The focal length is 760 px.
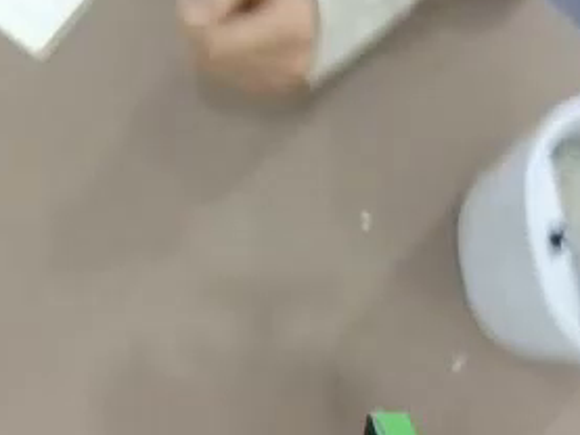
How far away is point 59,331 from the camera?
0.47 m

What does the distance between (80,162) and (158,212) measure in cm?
6.2

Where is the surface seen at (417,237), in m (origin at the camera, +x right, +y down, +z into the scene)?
(0.083, 0.012, 0.490)

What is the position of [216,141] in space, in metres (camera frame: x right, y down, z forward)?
(-0.047, -0.050, 0.493)

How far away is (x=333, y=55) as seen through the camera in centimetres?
42.2

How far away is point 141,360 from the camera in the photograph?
18.53 inches

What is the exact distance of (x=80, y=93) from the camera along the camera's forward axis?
0.49 m

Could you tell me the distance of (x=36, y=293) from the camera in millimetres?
474

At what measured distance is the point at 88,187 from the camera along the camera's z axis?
1.591ft

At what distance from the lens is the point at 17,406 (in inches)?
18.19

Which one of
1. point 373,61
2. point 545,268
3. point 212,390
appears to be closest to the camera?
point 545,268

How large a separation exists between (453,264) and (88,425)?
257 millimetres

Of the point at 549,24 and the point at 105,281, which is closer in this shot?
the point at 105,281

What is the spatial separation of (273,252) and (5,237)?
0.18m

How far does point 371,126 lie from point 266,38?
161mm

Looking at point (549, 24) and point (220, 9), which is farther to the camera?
point (549, 24)

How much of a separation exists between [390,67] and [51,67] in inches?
9.04

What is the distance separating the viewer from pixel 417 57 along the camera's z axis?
50.7 cm

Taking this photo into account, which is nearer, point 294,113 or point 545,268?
point 545,268

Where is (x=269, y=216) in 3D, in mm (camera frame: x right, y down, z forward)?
(-13, -1, 488)

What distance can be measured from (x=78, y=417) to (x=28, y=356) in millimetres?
52

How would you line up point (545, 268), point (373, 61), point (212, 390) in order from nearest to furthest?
1. point (545, 268)
2. point (212, 390)
3. point (373, 61)

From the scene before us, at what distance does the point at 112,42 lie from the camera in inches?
19.68
